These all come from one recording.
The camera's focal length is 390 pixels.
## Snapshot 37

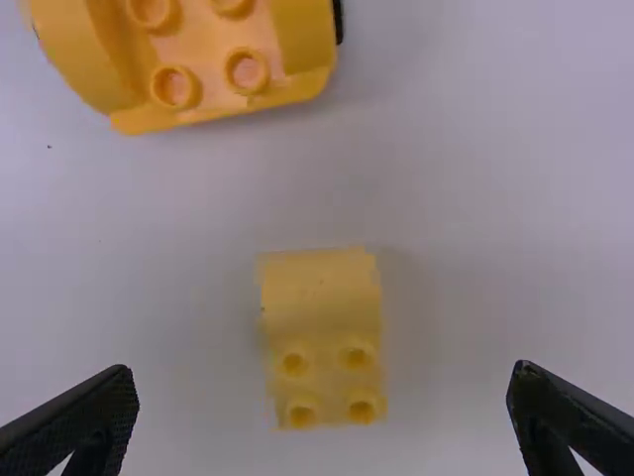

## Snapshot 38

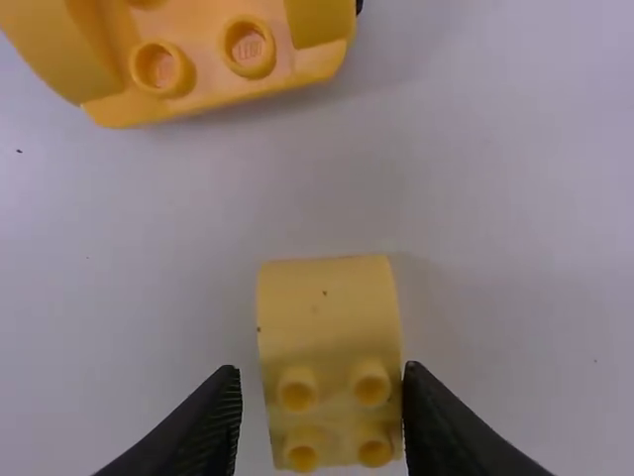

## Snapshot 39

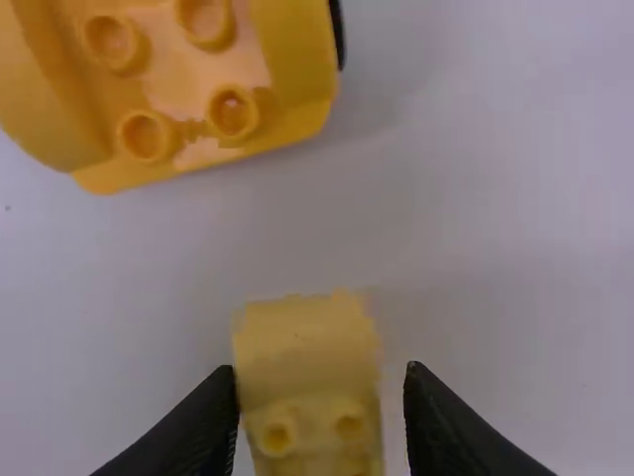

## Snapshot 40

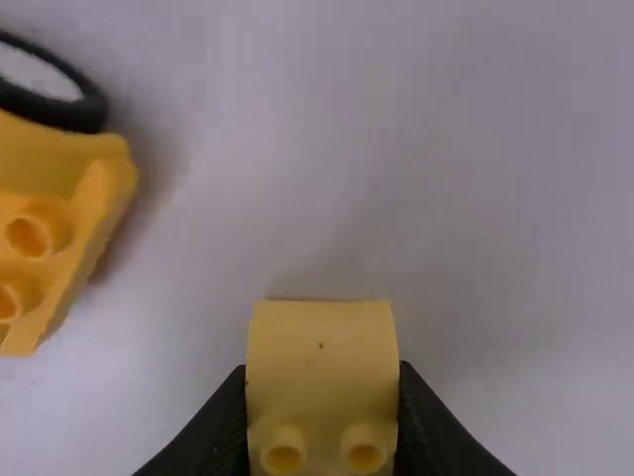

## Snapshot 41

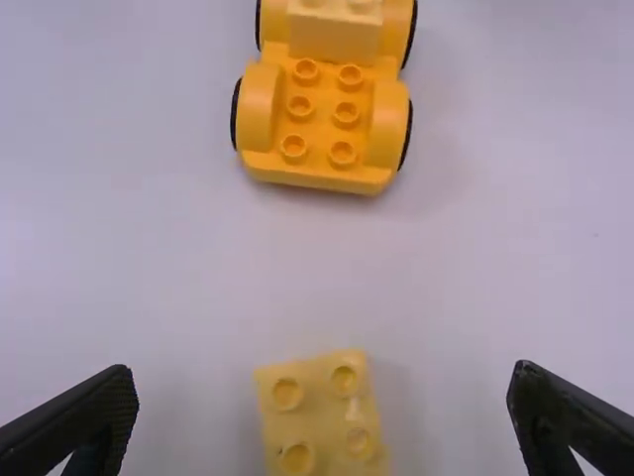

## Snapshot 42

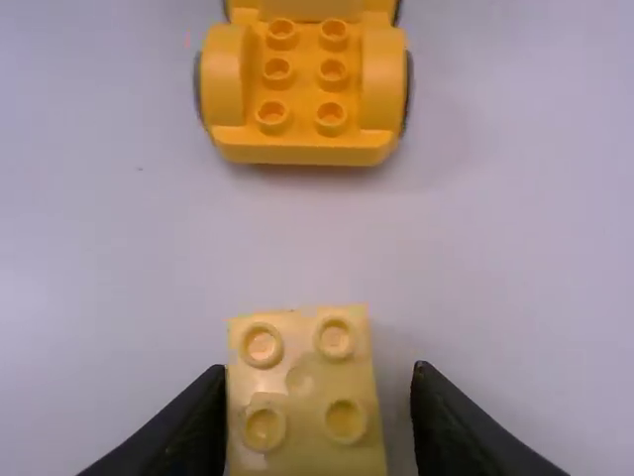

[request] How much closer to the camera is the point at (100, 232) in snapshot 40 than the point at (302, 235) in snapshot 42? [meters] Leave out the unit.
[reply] 0.044
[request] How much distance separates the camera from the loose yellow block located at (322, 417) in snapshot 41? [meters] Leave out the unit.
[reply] 0.106
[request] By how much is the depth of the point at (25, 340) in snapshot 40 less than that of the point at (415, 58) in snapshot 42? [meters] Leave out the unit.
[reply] 0.064
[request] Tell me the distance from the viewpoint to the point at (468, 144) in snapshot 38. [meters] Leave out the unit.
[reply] 0.092
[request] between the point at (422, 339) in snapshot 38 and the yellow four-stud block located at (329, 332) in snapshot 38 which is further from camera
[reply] point at (422, 339) in snapshot 38
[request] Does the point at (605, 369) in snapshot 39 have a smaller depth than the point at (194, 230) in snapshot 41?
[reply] Yes.
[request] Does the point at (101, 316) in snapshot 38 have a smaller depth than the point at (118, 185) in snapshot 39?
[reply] No.
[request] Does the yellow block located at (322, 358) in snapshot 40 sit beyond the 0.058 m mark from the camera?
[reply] Yes.
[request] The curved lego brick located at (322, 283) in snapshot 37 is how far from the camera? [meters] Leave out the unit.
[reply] 0.099
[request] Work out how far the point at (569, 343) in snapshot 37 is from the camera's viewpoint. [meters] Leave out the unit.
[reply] 0.125
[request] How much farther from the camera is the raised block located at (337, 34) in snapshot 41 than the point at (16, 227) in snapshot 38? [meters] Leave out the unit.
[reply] 0.036
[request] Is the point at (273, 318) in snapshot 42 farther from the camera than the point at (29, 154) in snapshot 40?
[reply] Yes.
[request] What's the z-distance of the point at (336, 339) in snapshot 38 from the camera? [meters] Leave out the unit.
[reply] 0.084
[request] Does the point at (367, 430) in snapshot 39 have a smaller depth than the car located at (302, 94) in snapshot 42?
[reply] Yes.
